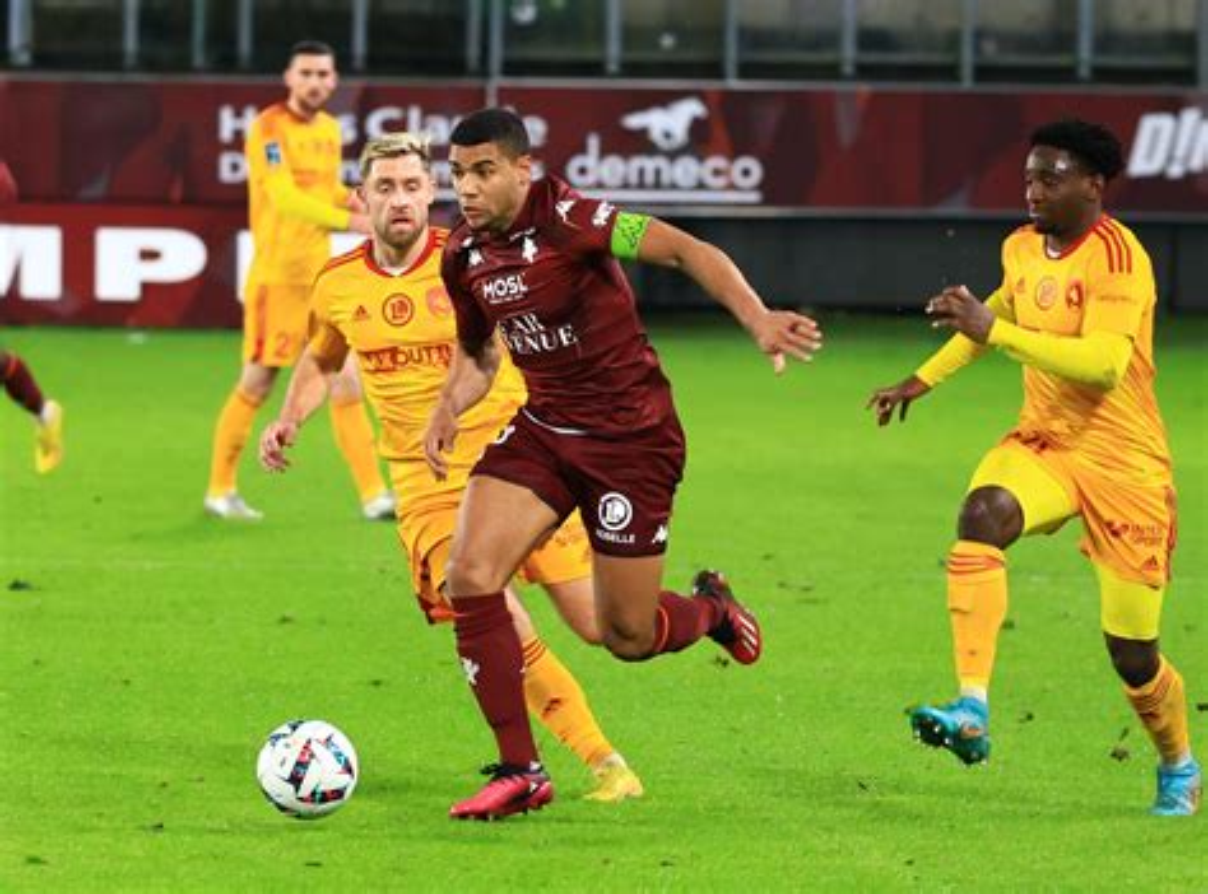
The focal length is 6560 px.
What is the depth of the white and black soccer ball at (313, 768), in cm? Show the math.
Edges: (255, 768), (359, 768)
Actual size ~ 28.0 cm
Size in the image = 359 - 255 = 104 px
Distance = focal length * actual size / size in the image = 6560 * 28.0 / 104 = 1766.2 cm
